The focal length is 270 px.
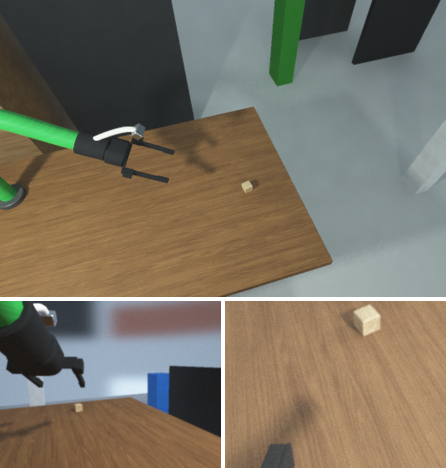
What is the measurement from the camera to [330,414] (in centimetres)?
29.8

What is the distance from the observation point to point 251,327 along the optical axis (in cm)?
39.4

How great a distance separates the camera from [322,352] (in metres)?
0.351

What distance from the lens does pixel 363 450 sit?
271mm

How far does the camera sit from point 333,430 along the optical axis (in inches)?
11.28

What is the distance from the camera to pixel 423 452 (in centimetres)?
26.1

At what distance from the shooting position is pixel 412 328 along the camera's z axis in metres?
0.357

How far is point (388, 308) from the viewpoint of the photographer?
0.384 m

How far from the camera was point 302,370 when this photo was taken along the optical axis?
0.337 m
